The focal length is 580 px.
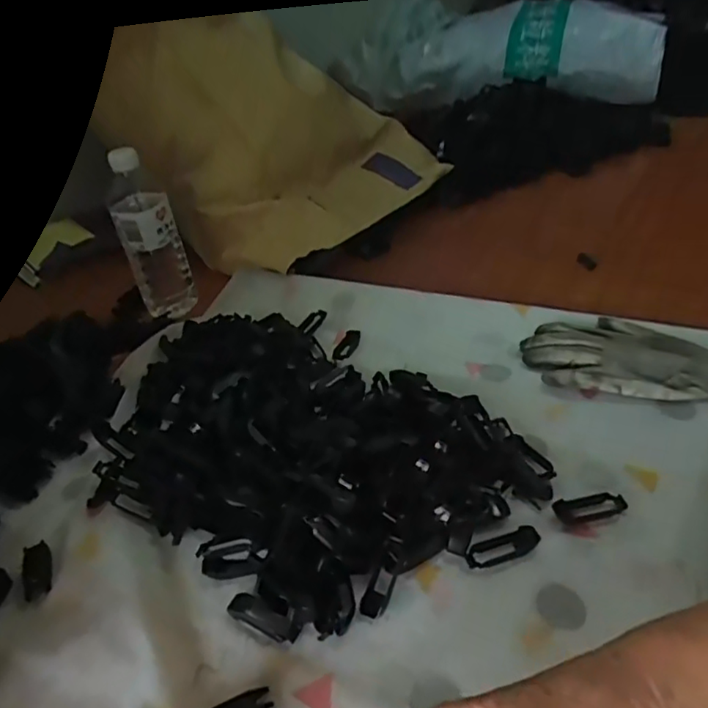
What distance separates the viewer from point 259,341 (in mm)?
589

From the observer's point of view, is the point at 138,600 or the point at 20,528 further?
the point at 20,528

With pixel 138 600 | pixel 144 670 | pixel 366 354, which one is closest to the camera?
pixel 144 670

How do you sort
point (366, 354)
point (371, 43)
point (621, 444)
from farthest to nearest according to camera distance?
1. point (371, 43)
2. point (366, 354)
3. point (621, 444)

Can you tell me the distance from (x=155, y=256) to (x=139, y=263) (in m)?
0.031

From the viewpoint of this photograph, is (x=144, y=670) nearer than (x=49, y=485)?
Yes

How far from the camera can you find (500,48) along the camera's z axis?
129.5cm

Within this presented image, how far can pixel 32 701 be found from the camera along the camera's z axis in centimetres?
38.0

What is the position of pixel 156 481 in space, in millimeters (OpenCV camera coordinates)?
(-176, 114, 517)

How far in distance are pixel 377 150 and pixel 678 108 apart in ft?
2.263

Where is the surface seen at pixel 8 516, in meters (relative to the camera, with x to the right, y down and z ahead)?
(-0.303, 0.142, 0.508)

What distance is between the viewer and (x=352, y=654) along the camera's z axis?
38.5 centimetres

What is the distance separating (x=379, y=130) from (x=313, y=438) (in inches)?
25.37

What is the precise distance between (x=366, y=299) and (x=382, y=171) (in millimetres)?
322

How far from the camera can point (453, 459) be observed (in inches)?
18.42

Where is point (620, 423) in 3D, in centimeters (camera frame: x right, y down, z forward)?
(23.6, 6.1, 51.3)

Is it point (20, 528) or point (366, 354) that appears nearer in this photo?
point (20, 528)

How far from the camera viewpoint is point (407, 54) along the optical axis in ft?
4.725

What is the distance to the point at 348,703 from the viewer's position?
0.359 m

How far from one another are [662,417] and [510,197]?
62.5 cm

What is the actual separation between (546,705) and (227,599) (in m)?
0.252

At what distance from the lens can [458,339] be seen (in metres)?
0.629

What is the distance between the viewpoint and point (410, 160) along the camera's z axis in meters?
0.967
